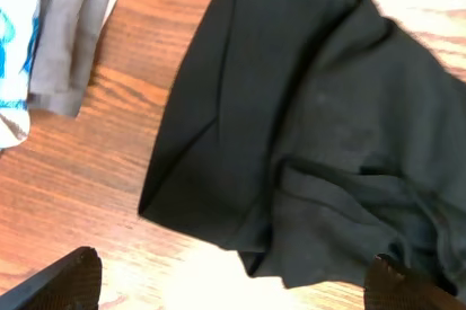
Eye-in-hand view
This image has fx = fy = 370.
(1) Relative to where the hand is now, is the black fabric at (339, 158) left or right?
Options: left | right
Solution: right
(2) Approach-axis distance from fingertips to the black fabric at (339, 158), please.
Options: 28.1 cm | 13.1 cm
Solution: 13.1 cm
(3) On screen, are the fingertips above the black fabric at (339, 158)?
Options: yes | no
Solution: no
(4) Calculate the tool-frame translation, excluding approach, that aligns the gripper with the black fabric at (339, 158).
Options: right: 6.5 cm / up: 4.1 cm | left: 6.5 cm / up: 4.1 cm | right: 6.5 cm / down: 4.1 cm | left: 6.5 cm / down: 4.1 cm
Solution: right: 6.5 cm / down: 4.1 cm
